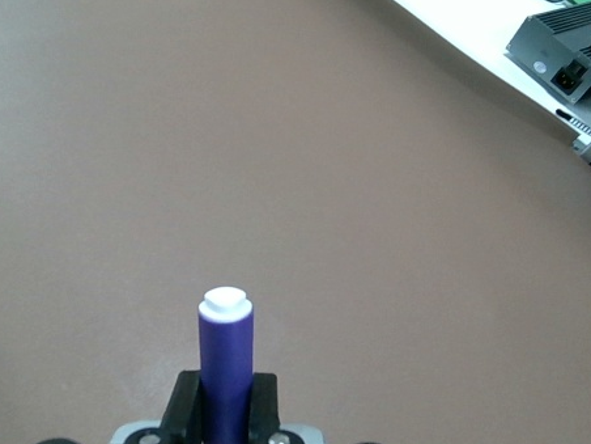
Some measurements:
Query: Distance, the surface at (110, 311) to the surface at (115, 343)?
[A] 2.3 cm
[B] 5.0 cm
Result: A
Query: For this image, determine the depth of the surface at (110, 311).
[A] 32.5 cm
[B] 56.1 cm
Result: A
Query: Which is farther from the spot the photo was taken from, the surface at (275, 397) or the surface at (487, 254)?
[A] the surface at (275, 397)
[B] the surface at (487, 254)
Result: B
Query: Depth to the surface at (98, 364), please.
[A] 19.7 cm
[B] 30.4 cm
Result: B
